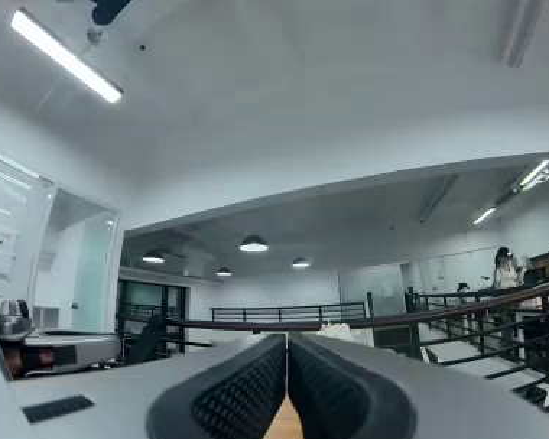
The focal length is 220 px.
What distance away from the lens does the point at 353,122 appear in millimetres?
2051

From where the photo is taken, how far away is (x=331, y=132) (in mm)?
2110

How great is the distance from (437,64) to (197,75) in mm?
2921

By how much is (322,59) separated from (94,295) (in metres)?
4.242

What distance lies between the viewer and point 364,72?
2211 millimetres

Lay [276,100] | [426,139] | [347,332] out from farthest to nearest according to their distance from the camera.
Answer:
[276,100], [426,139], [347,332]

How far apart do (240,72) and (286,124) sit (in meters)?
0.965

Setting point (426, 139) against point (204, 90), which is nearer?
point (426, 139)

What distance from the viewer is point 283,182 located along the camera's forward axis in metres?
2.117

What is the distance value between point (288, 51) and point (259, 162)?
1.393 metres

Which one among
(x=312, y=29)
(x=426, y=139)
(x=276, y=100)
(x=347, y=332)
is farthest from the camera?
(x=276, y=100)

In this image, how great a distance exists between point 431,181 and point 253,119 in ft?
13.924

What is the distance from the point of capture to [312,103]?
2343 mm

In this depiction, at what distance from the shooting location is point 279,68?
241.5 cm

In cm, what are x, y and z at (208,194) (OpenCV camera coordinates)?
(-76.1, -29.5, 247.9)

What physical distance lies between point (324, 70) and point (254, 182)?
5.565ft

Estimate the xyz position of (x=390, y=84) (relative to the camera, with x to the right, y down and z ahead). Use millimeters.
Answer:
(1266, -1511, 2031)

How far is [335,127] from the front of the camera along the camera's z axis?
210.7 cm

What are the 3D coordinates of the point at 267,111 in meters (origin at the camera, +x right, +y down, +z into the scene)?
(-0.087, -1.331, 2.561)

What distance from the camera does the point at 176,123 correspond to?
3.111 metres

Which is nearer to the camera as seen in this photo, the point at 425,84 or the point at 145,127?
the point at 425,84

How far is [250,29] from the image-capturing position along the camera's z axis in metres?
1.981

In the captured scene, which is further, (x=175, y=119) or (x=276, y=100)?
(x=175, y=119)
